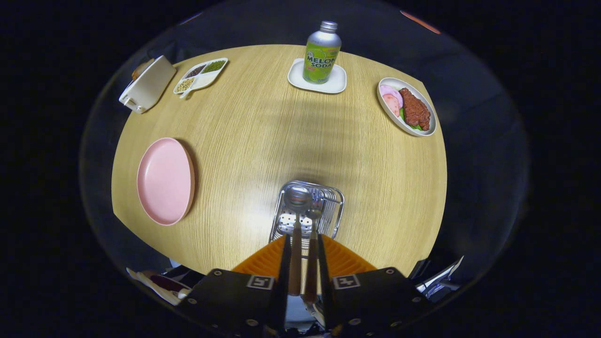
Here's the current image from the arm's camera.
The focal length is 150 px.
Operator: Tell me the distance from the viewpoint to pixel (x=216, y=243). [inches] Format: JSON
Robot: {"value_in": 9.2}
Operator: I'm wondering how far pixel (x=216, y=243) is from pixel (x=377, y=229). [inches] Format: JSON
Robot: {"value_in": 12.4}
Operator: Estimate depth: pixel (x=266, y=243). [inches] Format: JSON
Robot: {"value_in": 9.6}
